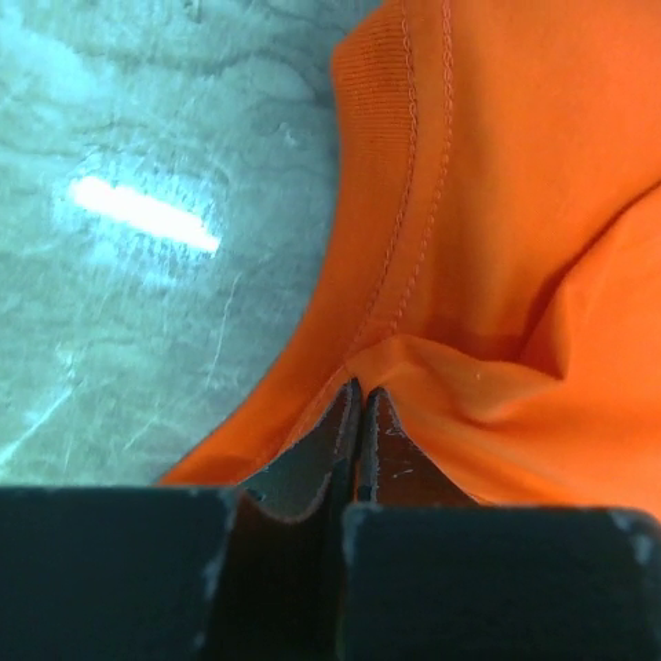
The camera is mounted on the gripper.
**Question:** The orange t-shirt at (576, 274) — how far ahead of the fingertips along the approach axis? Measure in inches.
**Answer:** 1.4

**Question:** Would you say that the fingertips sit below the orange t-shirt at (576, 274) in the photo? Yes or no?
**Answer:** Yes.

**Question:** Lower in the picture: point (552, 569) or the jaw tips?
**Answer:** Point (552, 569).

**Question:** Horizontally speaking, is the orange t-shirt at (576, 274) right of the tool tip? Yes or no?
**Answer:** Yes.

